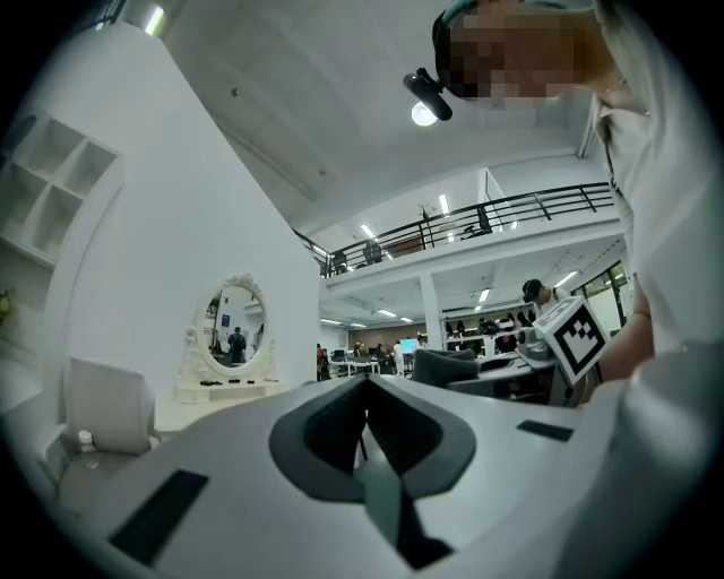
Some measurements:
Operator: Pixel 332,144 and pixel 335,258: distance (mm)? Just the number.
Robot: 2866
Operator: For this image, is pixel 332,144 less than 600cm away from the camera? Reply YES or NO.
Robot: YES
